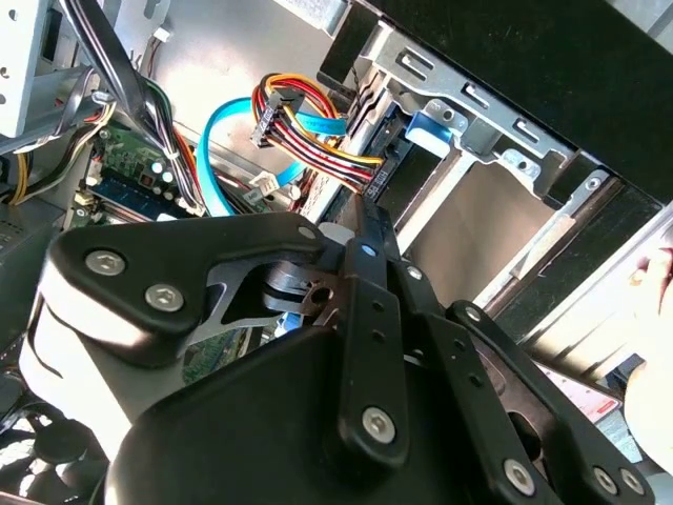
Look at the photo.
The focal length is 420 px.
The spot at (183, 240) is how far from the camera? Use a full sentence.
The camera sees the spot at (183, 240) at a depth of 8.8 cm.
What's the range from the camera to the spot at (161, 381)? Use a full sentence.
From the lens, the spot at (161, 381) is about 7.0 cm away.
How much distance separates the camera from the spot at (585, 361)? Use a full sentence.
From where the picture was taken, the spot at (585, 361) is about 41.4 cm away.
Give an estimate of the distance between the spot at (585, 361) and the spot at (183, 240). Use a full sentence.
The real-world distance between the spot at (585, 361) and the spot at (183, 240) is approximately 44.7 cm.
What is the true 3D distance from the spot at (588, 478) to the spot at (161, 381)? Use a full sentence.
The actual distance between the spot at (588, 478) and the spot at (161, 381) is close to 8.1 cm.
Quick one: the spot at (588, 478) or the spot at (406, 222), which is farther out from the camera? Use a full sentence.
Measured from the camera, the farther of the spot at (406, 222) and the spot at (588, 478) is the spot at (406, 222).
Which has the lower depth value, the spot at (201, 258) or the spot at (67, 16)? Use a full sentence.
Of the spot at (201, 258) and the spot at (67, 16), the one in front from the camera's view is the spot at (201, 258).
